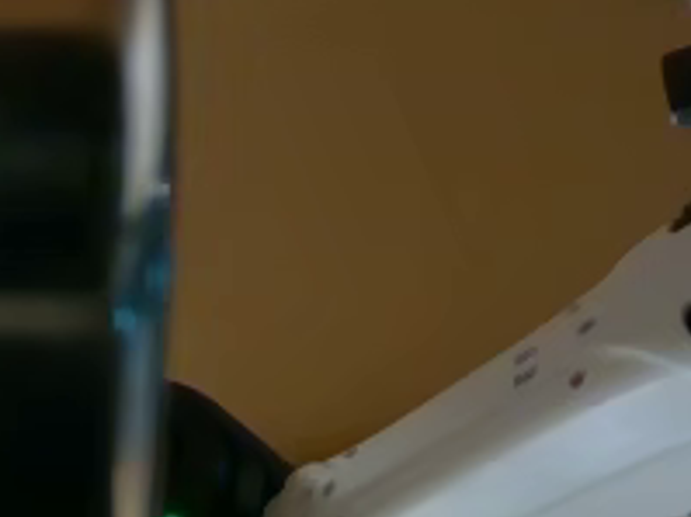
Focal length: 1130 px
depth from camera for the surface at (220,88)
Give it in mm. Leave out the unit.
846
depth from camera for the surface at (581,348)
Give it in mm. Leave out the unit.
342
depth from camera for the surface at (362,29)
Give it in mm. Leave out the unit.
826
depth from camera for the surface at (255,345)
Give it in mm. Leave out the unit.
949
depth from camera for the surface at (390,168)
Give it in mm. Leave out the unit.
874
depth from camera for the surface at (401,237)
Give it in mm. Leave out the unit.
900
